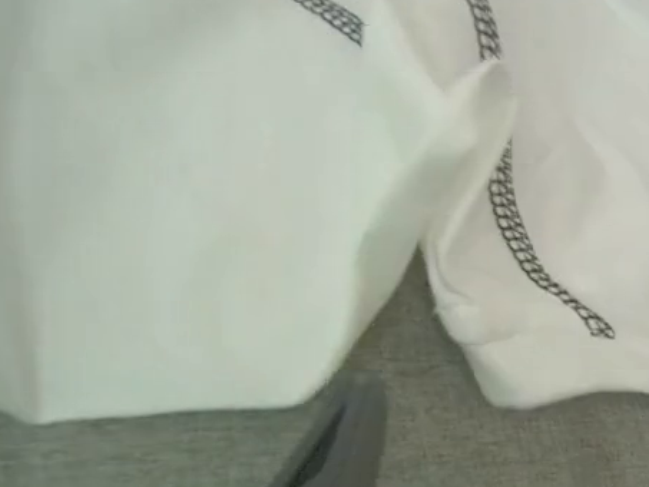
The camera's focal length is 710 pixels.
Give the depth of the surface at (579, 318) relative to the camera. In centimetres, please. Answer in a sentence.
Looking through the camera, the surface at (579, 318) is about 15.3 centimetres away.
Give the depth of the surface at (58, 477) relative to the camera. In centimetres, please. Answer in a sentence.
Looking through the camera, the surface at (58, 477) is about 12.7 centimetres away.
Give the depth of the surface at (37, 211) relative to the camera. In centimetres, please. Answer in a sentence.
Looking through the camera, the surface at (37, 211) is about 14.8 centimetres away.
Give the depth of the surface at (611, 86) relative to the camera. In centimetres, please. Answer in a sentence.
Looking through the camera, the surface at (611, 86) is about 20.1 centimetres away.
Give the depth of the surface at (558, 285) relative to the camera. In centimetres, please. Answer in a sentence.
Looking through the camera, the surface at (558, 285) is about 15.7 centimetres away.
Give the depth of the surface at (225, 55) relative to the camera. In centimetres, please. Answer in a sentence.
Looking through the camera, the surface at (225, 55) is about 17.9 centimetres away.
